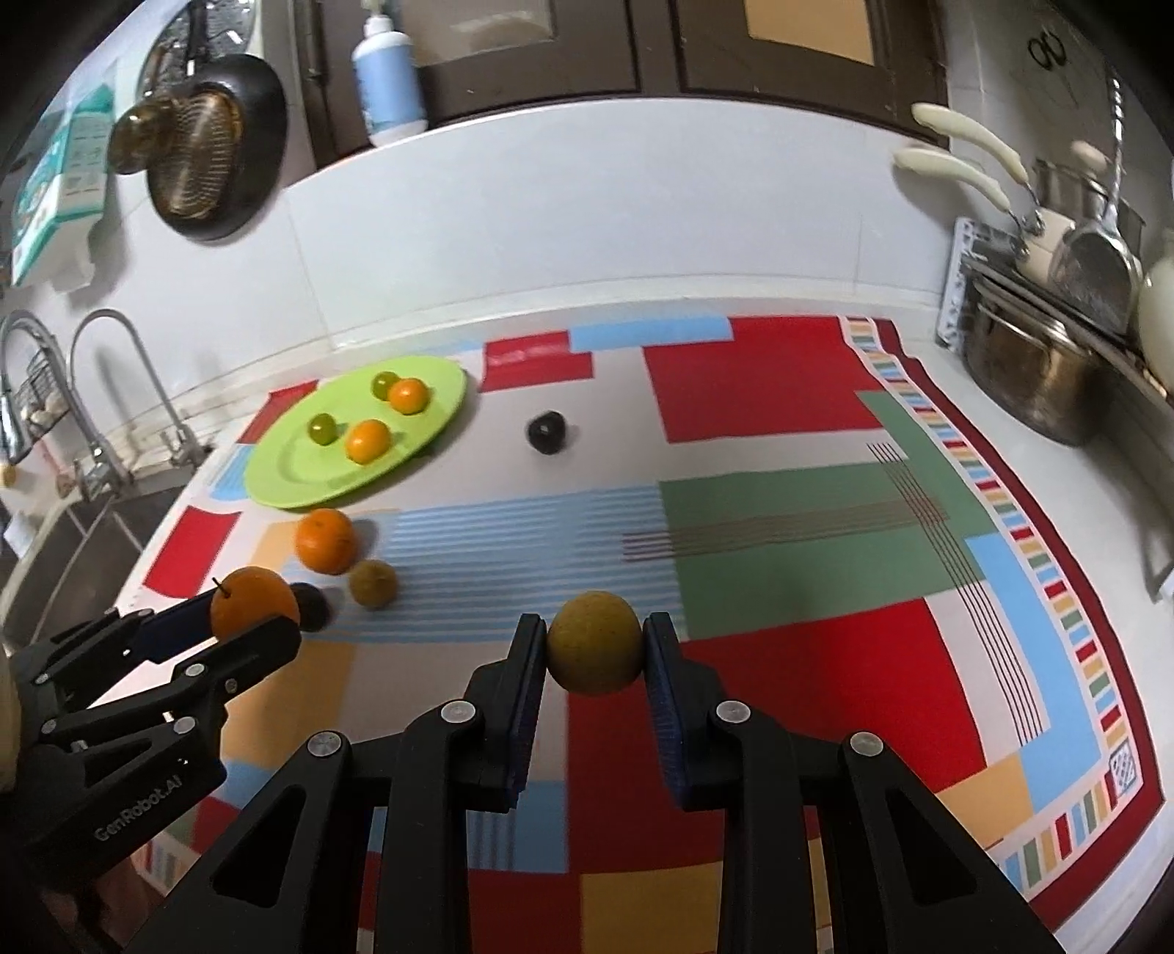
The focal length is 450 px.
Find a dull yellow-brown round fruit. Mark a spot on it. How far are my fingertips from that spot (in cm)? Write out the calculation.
Where the fingertips would meet: pixel (596, 629), depth ≈ 12.9 cm
Dull yellow-brown round fruit: pixel (596, 643), depth ≈ 10.7 cm
Forward = object depth - fingertip depth = 10.7 - 12.9 = -2.2 cm
Right of the fingertips ≈ 0.0 cm
Down from the fingertips ≈ -0.3 cm
Total distance = sqrt(forward^2 + right^2 + down^2) = sqrt((-2.2)^2 + 0.0^2 + (-0.3)^2) = 2.2 cm
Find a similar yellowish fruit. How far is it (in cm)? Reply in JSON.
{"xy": [373, 584], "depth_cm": 21.5}
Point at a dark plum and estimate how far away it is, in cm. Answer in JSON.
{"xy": [312, 606], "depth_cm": 21.0}
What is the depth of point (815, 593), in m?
0.207
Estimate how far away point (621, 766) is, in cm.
15.9
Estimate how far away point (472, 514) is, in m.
0.274
